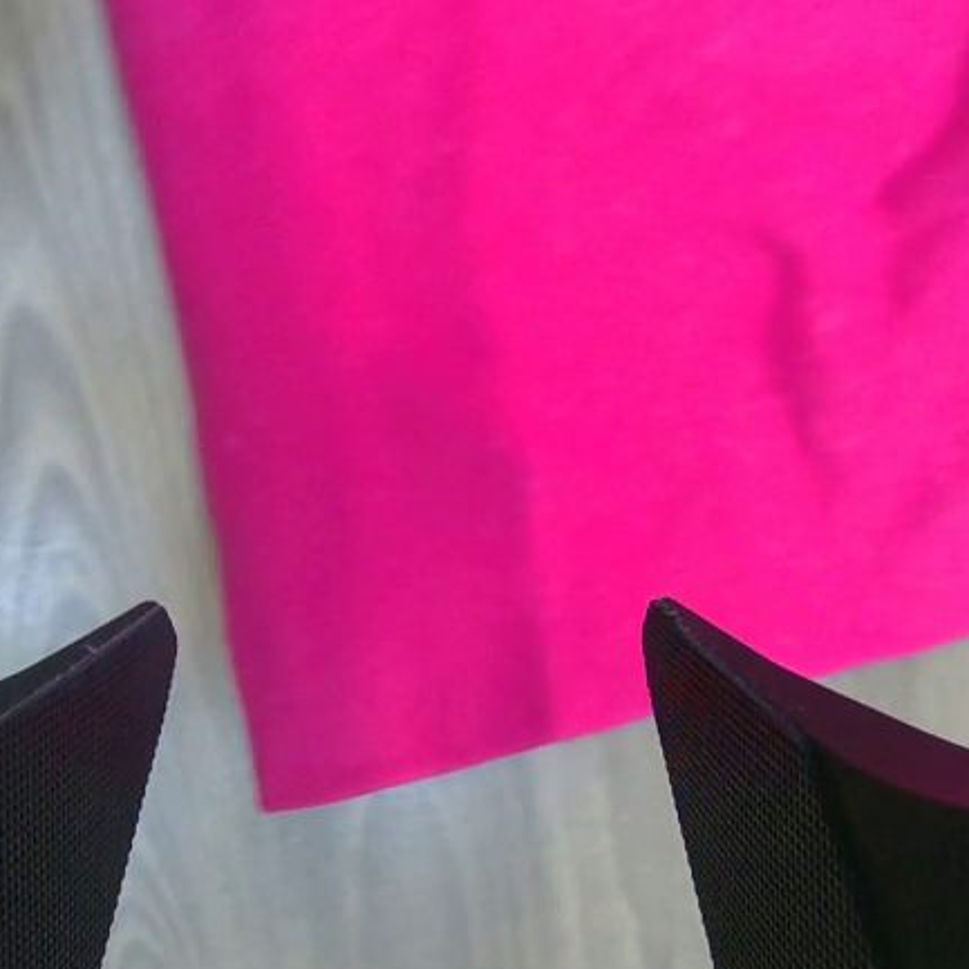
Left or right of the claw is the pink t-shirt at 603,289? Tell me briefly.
Easy: right.
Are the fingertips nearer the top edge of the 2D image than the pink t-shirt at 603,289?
No.
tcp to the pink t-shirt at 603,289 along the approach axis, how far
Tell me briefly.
Roughly 0.090 m.
